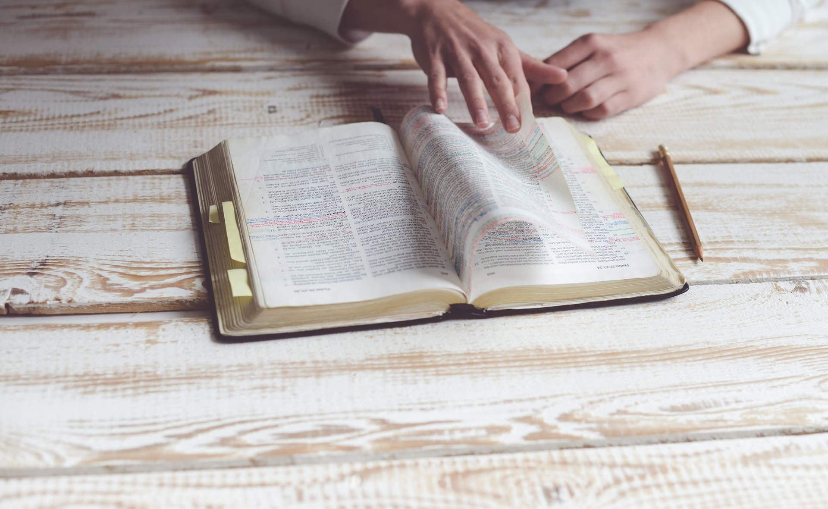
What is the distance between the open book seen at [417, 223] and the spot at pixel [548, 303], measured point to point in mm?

104 millimetres

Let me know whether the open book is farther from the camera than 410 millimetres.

yes

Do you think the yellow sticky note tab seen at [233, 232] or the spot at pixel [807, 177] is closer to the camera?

the yellow sticky note tab seen at [233, 232]

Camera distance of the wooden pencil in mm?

662 millimetres

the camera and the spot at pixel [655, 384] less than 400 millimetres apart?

no

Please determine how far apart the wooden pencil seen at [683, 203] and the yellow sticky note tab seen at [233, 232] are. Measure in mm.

341 millimetres

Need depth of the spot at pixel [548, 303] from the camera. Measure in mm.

577 millimetres

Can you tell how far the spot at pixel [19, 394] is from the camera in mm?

515 millimetres

